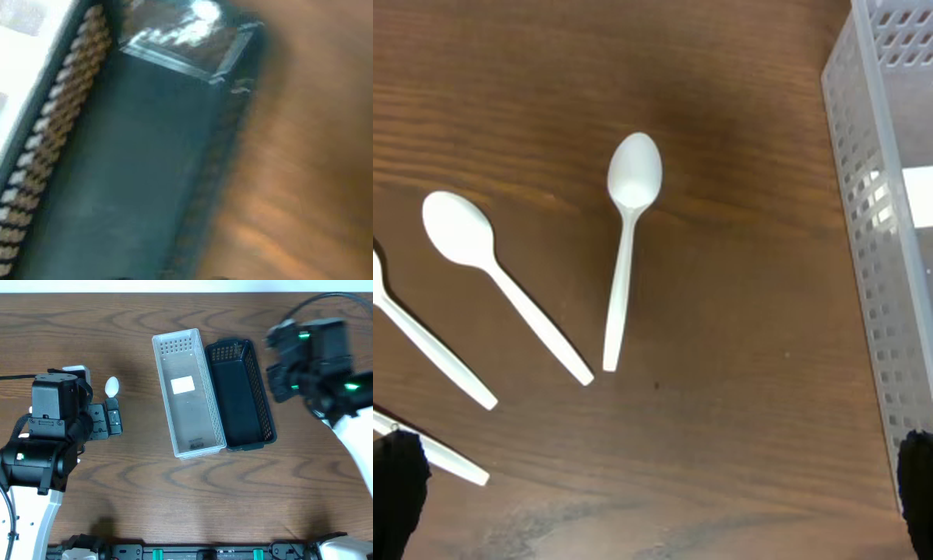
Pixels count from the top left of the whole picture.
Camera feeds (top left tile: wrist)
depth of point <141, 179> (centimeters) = 33.2
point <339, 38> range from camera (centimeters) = 38.3
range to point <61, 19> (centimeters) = 26.8
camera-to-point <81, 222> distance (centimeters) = 32.0
